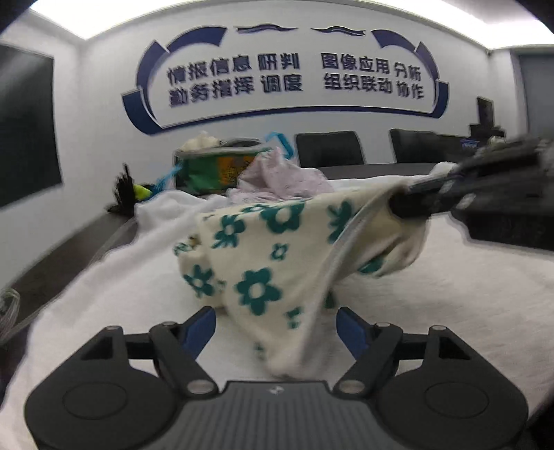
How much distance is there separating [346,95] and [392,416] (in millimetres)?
3042

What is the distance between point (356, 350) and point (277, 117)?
2.729m

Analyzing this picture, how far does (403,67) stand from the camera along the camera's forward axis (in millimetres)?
2297

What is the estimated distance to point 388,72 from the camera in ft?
7.622

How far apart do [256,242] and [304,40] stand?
300.8 centimetres

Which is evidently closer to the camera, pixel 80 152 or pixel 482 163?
pixel 482 163

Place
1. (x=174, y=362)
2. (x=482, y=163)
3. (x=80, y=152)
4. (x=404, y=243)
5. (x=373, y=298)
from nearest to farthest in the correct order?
(x=174, y=362), (x=482, y=163), (x=404, y=243), (x=373, y=298), (x=80, y=152)

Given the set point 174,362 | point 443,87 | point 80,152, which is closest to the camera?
point 174,362

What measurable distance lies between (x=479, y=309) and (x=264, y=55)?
9.505ft

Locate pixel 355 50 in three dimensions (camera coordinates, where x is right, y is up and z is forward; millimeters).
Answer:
(896, 2302, 2187)

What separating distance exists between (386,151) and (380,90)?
0.755 m

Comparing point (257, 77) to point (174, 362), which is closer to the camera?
point (174, 362)

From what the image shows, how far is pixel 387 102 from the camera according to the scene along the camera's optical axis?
8.137ft

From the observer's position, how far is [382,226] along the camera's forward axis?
155mm

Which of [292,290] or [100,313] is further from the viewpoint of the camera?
[100,313]

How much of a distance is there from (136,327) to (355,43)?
329.6cm

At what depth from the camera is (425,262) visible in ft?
0.809

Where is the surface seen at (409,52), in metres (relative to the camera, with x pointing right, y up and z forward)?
(1.674, 2.508, 2.208)

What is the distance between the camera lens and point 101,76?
187.6cm

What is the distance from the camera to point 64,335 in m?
0.188

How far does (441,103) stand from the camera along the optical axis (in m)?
2.507

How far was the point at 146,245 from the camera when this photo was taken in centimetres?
36.0

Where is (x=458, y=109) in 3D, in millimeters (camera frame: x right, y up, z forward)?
(2552, 1982, 2543)
